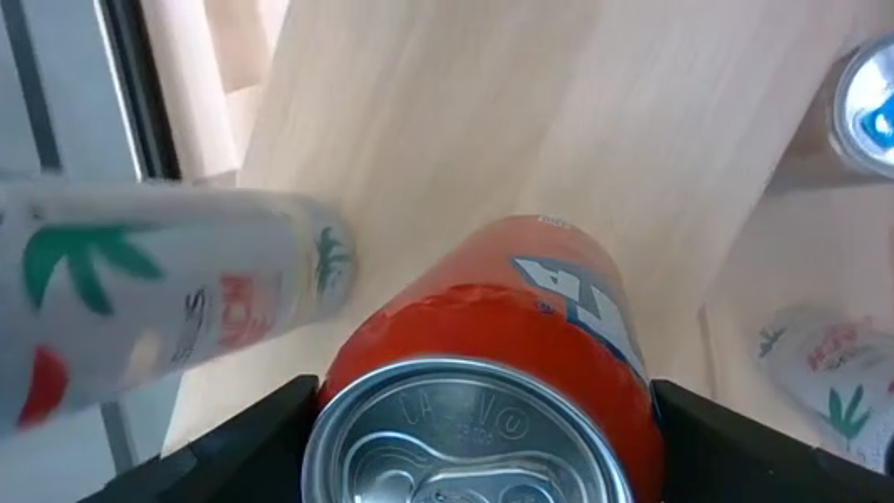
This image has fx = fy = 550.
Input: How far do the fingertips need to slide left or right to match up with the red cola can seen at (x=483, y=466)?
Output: 0.2 centimeters left.
